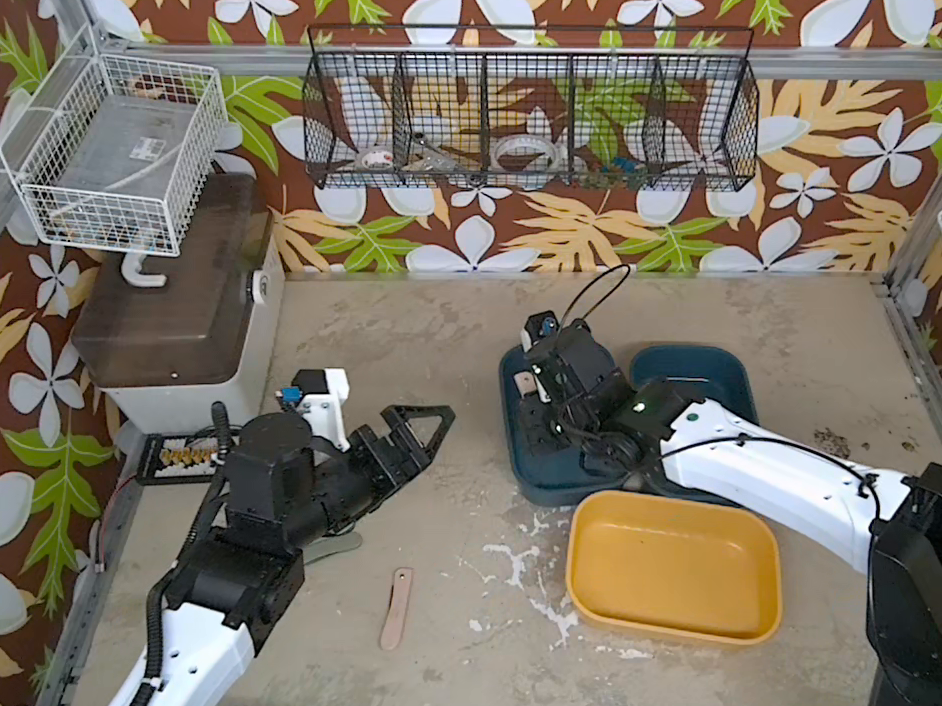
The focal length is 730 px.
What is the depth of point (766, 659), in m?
0.84
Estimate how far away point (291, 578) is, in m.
0.57
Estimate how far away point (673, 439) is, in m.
0.59
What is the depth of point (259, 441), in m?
0.57
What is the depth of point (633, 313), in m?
1.19
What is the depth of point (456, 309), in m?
1.19
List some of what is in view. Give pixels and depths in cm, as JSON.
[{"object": "yellow storage box", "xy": [698, 571], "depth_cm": 89.9}]
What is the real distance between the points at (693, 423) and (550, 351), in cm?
14.2
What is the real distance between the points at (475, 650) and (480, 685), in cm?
3.9
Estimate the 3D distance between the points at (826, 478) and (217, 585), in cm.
45.1
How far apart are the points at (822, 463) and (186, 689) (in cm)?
46.7
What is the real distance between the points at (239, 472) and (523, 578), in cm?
45.8
